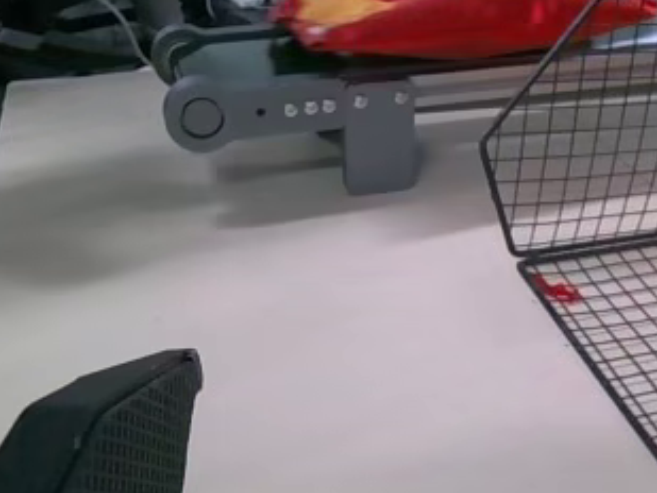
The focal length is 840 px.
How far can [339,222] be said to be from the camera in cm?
48.5

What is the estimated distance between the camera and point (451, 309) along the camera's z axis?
40.6 cm

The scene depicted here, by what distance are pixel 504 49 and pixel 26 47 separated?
264 mm

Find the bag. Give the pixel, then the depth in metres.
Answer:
(451, 1), 0.472 metres

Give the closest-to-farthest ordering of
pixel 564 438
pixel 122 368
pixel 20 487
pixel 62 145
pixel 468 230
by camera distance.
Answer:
pixel 20 487
pixel 122 368
pixel 564 438
pixel 468 230
pixel 62 145

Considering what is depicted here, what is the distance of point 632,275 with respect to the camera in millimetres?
426

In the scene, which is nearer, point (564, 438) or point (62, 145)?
point (564, 438)

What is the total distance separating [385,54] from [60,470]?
437mm

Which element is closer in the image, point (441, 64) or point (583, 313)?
point (583, 313)

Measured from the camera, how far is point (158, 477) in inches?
3.35

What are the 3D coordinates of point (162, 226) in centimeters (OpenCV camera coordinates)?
(-9.2, -1.1, 48.8)

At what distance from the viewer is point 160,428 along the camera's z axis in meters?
0.087

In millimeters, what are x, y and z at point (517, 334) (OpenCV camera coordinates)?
(89, 41, 386)

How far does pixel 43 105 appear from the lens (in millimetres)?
661

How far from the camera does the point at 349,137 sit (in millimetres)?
491

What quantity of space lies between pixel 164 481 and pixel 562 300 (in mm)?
348

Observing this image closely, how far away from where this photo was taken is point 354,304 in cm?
41.2

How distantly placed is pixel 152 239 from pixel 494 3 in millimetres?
231
